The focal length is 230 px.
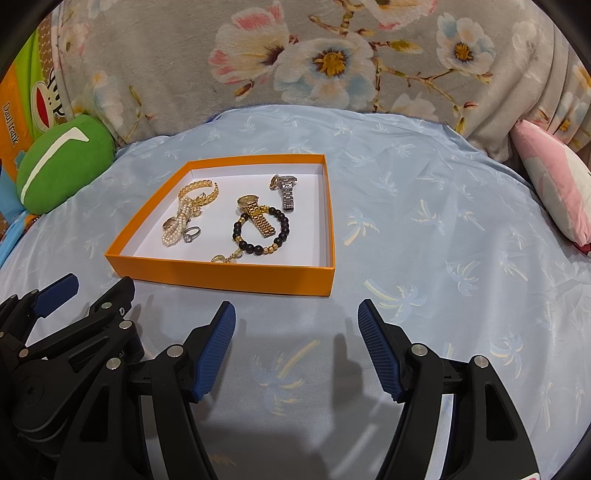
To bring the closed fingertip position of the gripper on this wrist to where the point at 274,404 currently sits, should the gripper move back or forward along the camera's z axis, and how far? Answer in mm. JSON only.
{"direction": "back", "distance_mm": 20}

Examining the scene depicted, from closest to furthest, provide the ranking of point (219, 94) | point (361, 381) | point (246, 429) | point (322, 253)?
point (246, 429) → point (361, 381) → point (322, 253) → point (219, 94)

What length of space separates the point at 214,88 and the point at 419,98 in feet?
1.525

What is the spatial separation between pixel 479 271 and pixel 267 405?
0.221 meters

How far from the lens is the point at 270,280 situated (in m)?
0.156

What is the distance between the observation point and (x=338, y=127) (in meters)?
0.381

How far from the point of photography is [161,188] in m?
0.246

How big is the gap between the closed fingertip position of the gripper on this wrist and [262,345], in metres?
0.037

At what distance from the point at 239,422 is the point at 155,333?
0.090m

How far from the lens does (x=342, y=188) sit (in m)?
0.280

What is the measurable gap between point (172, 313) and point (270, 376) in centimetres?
9.0

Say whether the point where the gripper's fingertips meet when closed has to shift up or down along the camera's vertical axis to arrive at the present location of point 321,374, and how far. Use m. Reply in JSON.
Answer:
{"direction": "down", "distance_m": 0.040}

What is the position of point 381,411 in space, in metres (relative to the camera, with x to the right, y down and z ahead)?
(0.049, 0.095, 0.102)

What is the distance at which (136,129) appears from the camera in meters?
0.445

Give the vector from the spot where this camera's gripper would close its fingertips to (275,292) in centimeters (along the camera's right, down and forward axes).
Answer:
(-1.7, -0.4, 3.6)

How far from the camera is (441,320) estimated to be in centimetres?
14.3

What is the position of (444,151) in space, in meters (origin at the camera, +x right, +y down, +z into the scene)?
(0.308, -0.202, 0.372)

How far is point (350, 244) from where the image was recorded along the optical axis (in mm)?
207

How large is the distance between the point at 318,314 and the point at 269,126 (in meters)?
0.370

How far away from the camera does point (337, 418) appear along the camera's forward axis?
102mm

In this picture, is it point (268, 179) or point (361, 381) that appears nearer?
point (361, 381)

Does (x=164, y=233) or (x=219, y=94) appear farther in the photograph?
(x=219, y=94)

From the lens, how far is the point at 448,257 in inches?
7.48

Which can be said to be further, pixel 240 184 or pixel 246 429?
pixel 240 184

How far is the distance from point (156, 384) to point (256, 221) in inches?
7.35

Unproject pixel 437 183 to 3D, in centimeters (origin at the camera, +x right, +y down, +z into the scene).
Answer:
(20.4, -9.5, 27.7)

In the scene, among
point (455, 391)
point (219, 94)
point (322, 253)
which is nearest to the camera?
point (455, 391)
